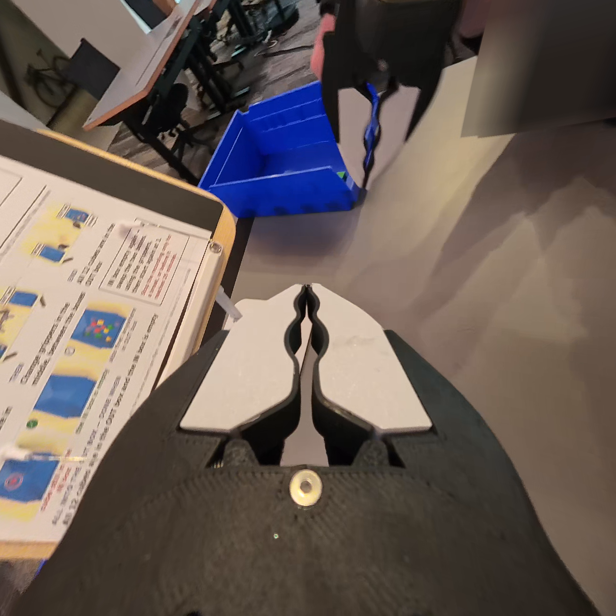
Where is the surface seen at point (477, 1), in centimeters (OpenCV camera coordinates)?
(11.6, -20.9, 17.6)

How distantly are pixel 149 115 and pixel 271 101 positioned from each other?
259.1 cm

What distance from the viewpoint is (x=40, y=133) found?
253 mm

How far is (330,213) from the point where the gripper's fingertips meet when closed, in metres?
0.355

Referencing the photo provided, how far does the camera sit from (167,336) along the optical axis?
245 mm

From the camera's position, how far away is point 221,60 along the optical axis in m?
3.410

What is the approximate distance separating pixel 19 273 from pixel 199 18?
3.181 metres

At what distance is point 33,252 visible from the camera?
225 millimetres

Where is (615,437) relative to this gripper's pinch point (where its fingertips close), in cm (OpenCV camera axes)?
(26.1, 12.1, 7.7)

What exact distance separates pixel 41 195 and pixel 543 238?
524mm

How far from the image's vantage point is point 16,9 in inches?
180.80

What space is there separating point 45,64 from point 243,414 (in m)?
8.500

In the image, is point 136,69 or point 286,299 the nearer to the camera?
point 286,299

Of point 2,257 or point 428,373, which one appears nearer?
point 428,373

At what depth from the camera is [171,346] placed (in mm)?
244

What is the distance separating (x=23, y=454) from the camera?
182 millimetres

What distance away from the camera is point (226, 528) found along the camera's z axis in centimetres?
4.4

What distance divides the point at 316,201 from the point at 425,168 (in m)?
0.180

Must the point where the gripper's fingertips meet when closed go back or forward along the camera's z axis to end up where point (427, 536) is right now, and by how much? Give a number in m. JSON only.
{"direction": "back", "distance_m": 0.100}

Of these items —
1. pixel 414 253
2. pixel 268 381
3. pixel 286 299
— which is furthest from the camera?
pixel 414 253

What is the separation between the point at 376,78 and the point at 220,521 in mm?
275

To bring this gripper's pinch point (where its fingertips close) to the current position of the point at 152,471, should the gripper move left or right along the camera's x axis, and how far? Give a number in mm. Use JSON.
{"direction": "left", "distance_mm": 33}

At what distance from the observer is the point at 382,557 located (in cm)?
4.1

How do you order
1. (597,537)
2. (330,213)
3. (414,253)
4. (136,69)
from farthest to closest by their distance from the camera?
(136,69)
(330,213)
(414,253)
(597,537)

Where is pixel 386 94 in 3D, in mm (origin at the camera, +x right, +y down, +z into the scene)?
(63, -172, 207)

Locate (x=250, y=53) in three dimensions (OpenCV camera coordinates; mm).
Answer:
(-709, -3119, 3162)

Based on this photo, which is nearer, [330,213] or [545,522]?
[545,522]
